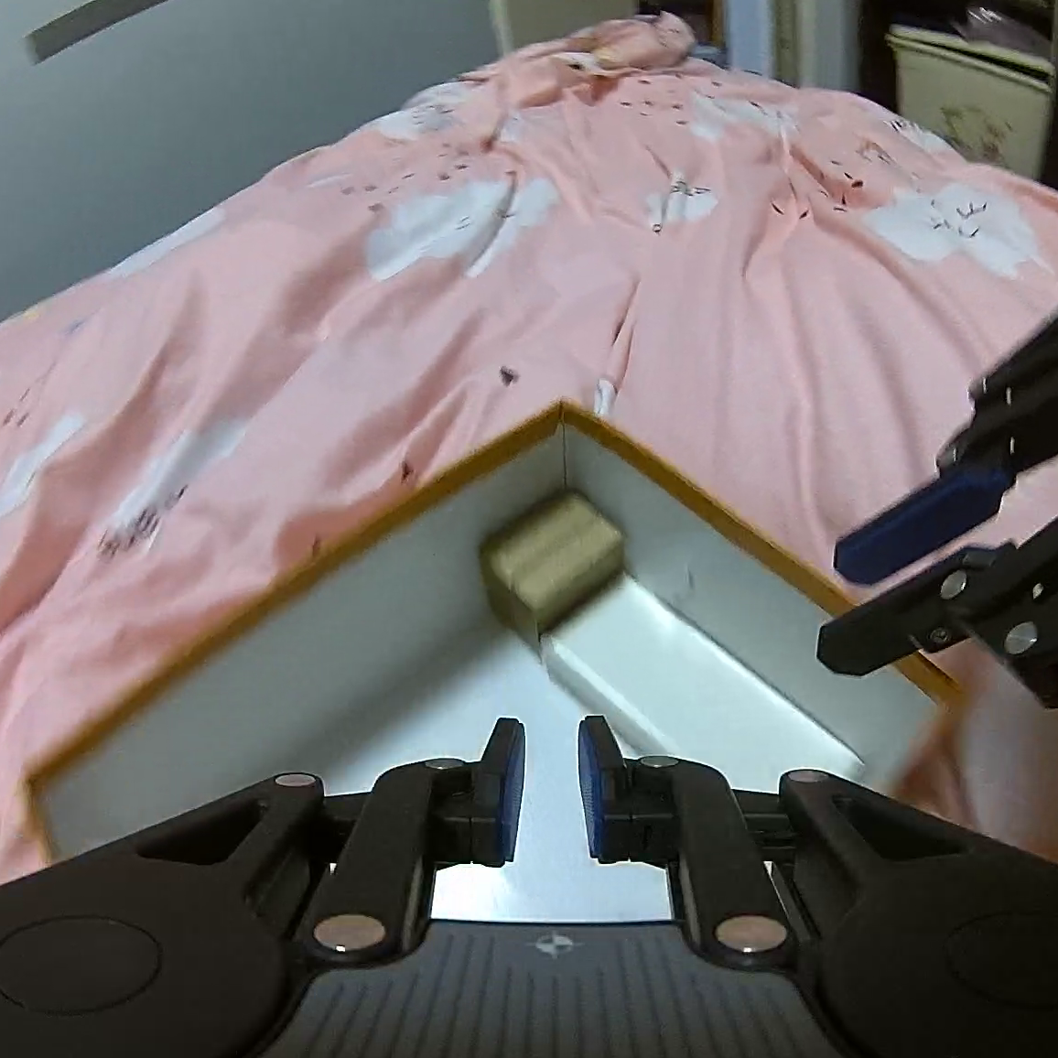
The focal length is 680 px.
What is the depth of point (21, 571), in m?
0.388
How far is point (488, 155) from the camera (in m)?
0.742
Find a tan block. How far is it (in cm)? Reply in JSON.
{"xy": [550, 558], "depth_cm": 32.8}
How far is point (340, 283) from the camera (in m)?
0.547
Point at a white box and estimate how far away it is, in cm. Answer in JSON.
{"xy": [695, 683], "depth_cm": 31.7}
